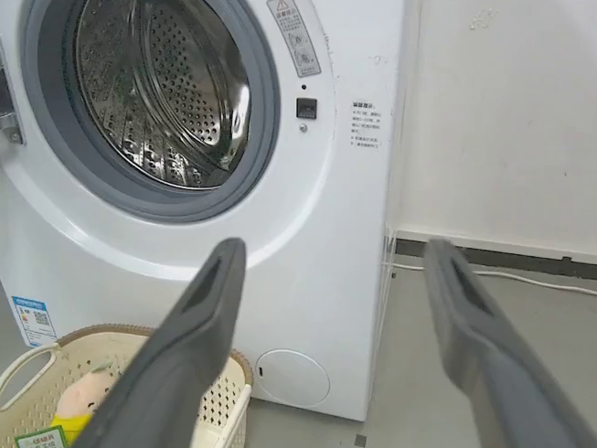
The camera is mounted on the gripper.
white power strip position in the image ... Not found
